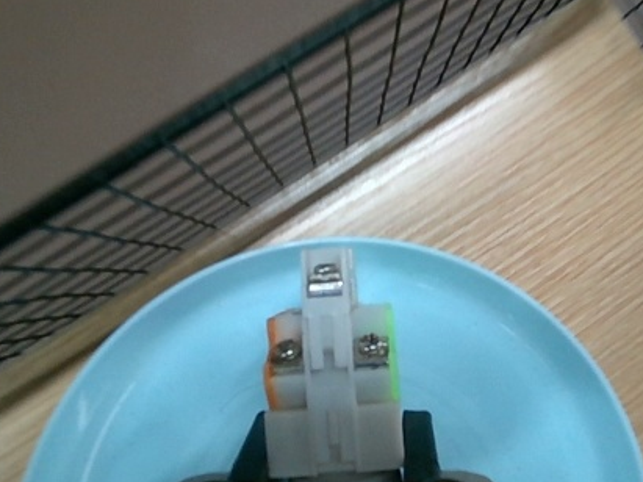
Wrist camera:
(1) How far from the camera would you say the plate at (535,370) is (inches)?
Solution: Roughly 7.5 inches
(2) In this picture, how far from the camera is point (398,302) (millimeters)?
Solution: Roughly 194 millimeters
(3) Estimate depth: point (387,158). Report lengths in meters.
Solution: Roughly 0.201 meters
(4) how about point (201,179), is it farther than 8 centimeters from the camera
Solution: Yes
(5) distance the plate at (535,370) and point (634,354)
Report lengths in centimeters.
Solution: Roughly 3.8 centimeters
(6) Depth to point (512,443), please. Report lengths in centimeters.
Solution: Roughly 19.2 centimeters
